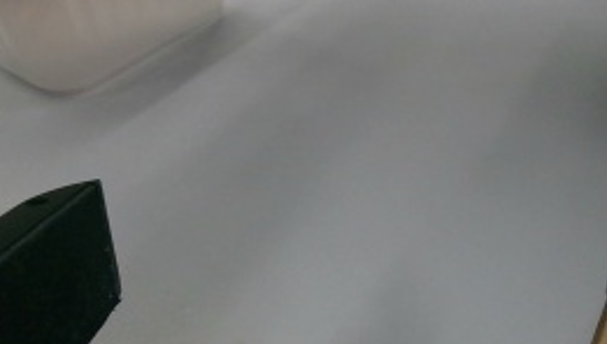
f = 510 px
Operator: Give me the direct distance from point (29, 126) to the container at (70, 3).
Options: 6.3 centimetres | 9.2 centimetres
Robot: 6.3 centimetres
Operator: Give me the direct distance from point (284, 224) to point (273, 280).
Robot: 2.7 centimetres.
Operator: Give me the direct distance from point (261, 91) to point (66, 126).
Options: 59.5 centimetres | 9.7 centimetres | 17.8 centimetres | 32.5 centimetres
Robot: 9.7 centimetres
